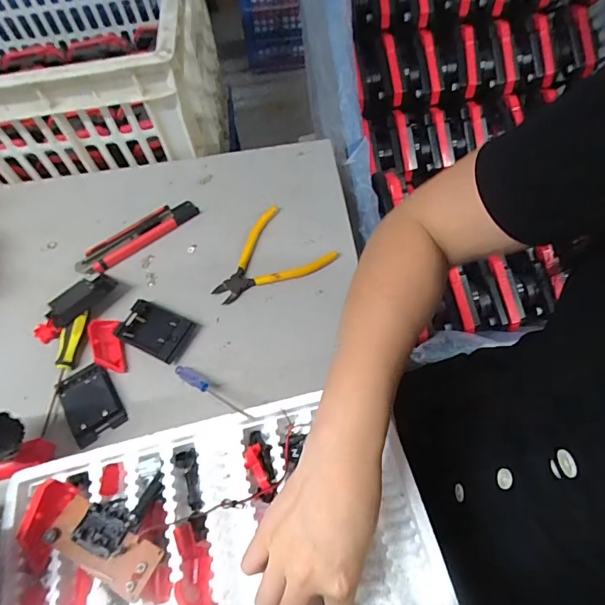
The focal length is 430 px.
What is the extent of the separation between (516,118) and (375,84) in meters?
0.31

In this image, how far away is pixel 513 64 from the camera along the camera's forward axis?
2.889 feet

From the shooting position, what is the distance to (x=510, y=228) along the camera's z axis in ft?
1.07

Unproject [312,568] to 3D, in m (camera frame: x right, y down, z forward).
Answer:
(0.007, 0.172, 0.278)

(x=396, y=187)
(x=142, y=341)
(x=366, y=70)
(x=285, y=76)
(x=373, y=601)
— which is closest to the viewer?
(x=373, y=601)

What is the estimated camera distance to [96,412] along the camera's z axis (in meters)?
0.44

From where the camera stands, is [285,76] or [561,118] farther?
[285,76]

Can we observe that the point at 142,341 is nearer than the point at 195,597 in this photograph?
No

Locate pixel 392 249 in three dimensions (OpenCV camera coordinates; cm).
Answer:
(7.6, -4.5, 36.4)

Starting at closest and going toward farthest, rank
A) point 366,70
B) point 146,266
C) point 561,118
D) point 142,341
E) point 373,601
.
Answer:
point 561,118
point 373,601
point 142,341
point 146,266
point 366,70

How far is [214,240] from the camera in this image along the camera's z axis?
0.57 meters

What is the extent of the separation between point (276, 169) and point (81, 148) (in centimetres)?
28.4

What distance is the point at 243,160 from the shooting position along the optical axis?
63.1cm

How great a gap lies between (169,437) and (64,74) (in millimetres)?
457

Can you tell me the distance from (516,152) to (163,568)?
1.374ft

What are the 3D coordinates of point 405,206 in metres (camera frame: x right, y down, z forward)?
(0.089, -0.083, 0.372)

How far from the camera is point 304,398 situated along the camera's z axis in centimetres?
40.2

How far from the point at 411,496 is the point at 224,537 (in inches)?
6.33

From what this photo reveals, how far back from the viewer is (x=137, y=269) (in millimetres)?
552

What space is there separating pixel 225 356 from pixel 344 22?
0.51 m

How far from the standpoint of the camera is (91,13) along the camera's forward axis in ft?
3.31

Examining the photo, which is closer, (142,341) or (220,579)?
(220,579)

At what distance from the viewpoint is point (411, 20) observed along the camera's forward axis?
33.09 inches
